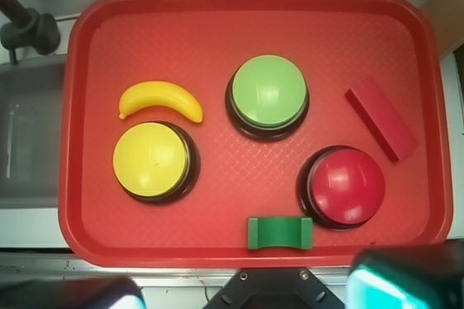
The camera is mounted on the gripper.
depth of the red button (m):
0.252
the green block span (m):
0.061
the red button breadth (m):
0.074
